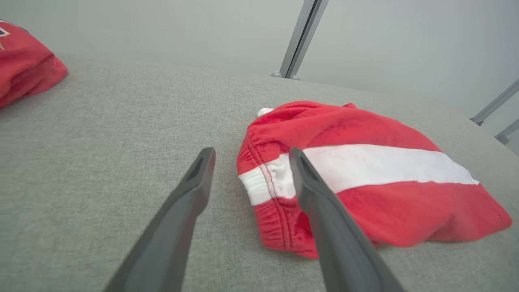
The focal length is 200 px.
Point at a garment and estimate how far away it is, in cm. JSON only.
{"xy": [413, 198], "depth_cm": 13.5}
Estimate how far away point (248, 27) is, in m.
0.538
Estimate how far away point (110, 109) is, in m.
0.193
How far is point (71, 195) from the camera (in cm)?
13.0
